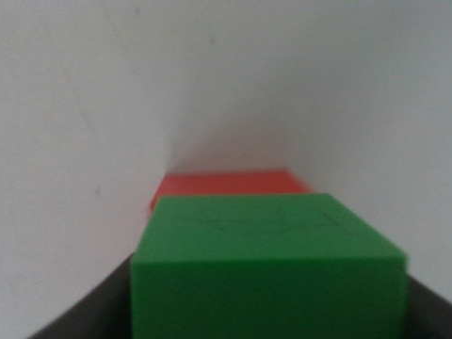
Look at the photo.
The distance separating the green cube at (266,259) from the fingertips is 1.4 in.
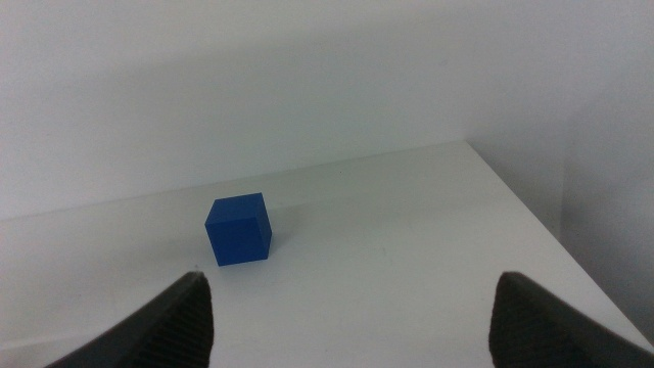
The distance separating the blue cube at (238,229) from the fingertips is 13.4 in.
